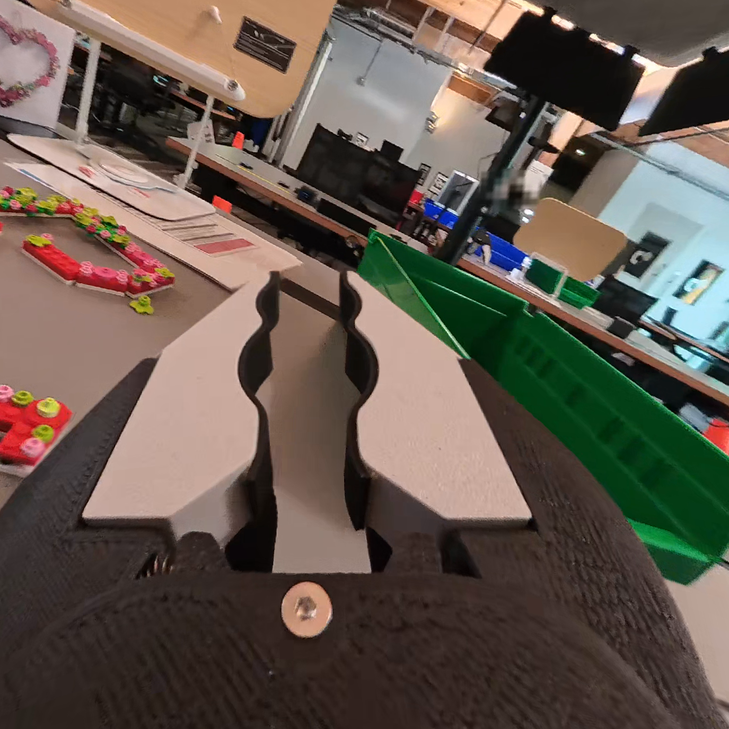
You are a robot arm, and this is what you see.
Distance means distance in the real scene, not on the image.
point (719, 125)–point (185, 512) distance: 7172 mm
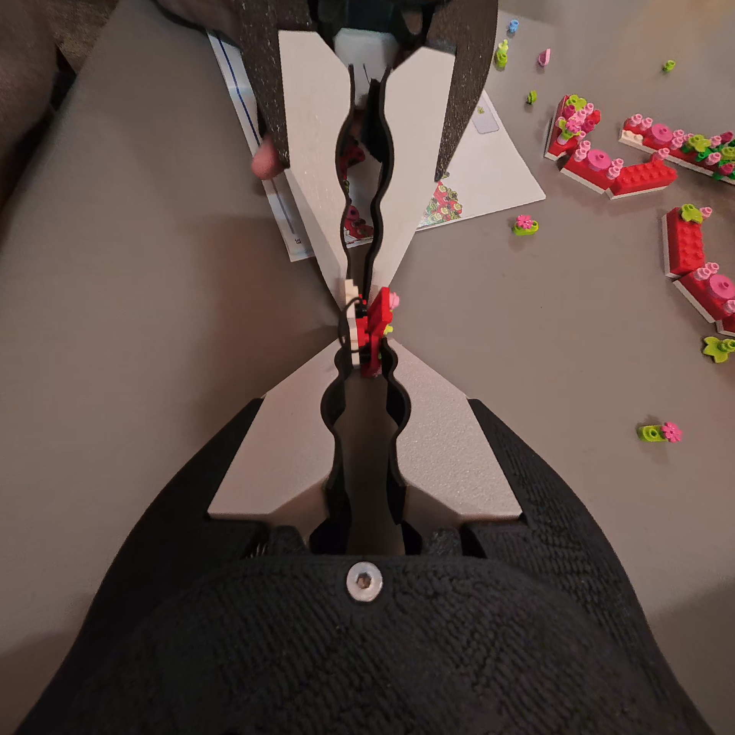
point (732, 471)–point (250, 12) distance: 295 mm
